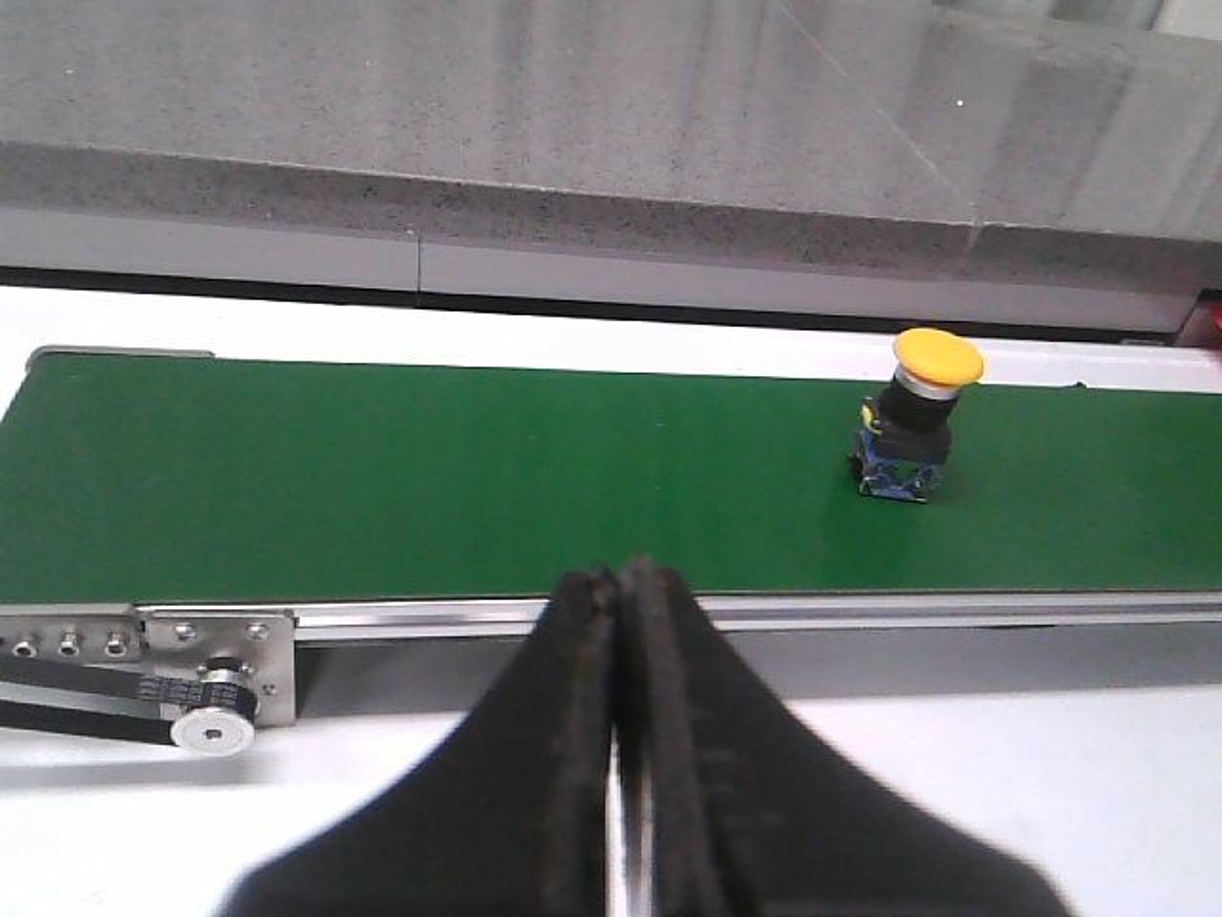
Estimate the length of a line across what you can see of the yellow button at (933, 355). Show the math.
Physical size: about 3.7 cm
Endpoints: (897, 343), (982, 371)
Apparent size = sqrt((982 - 897)^2 + (371 - 343)^2) = 89 px
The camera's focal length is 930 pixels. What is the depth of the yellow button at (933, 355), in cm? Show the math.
Distance = focal length * physical size / apparent size = 930 * 3.7 / 89 = 38.7 cm
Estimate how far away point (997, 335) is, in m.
0.716
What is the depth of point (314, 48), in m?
0.720
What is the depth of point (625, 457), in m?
0.431
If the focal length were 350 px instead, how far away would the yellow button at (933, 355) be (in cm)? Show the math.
Distance = focal length * physical size / apparent size = 350 * 3.7 / 89 = 14.6 cm
